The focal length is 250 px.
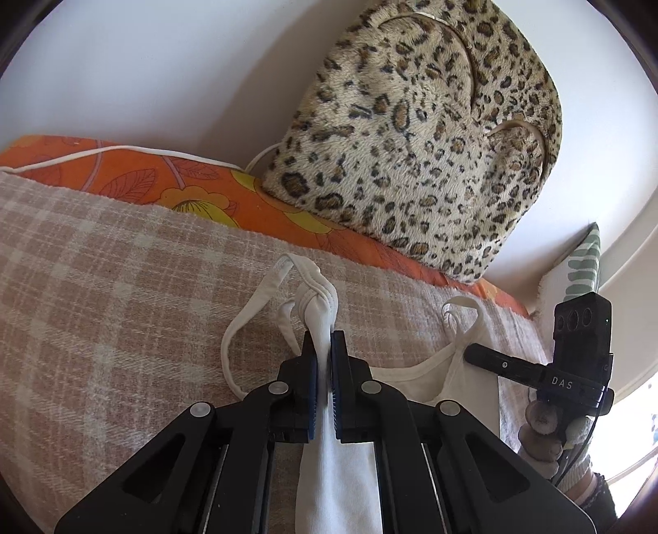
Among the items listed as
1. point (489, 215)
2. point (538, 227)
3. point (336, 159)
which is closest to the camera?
point (336, 159)

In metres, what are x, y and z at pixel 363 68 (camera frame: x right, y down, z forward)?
(0.034, -0.176, 0.166)

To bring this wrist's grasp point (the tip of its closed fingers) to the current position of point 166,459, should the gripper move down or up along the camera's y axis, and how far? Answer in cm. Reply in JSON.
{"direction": "down", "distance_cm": 1.7}

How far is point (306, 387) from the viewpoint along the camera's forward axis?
81mm

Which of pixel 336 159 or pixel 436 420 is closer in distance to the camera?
pixel 436 420

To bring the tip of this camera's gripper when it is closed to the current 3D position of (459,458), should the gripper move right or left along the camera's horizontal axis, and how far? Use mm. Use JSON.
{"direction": "right", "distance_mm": 35}

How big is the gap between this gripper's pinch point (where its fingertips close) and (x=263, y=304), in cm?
4.1

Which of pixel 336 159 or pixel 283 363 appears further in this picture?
pixel 336 159

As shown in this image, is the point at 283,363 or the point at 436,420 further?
the point at 283,363

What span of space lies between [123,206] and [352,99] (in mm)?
203

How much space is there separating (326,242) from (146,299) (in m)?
0.157

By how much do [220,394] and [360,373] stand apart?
0.224 feet

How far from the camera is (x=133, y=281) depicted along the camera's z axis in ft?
0.360

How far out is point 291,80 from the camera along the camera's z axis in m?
0.211

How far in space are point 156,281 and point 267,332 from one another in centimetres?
7.0

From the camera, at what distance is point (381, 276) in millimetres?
230

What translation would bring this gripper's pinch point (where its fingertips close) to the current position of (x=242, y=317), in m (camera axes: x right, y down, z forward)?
(-0.044, -0.010, 0.001)

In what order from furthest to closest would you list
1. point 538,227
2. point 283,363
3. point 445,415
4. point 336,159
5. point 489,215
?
point 538,227
point 489,215
point 336,159
point 283,363
point 445,415

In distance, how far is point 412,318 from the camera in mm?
221

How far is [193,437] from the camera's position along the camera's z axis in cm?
5.3

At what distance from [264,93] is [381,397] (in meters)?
0.286

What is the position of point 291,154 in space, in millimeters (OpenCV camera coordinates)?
(-28, -101, 201)

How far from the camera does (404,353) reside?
188 mm

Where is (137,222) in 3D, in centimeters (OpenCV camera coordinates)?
(-12.1, -3.2, 12.9)

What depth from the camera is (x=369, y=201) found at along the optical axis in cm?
23.9

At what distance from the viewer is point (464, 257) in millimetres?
314

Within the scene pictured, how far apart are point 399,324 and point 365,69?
226 millimetres
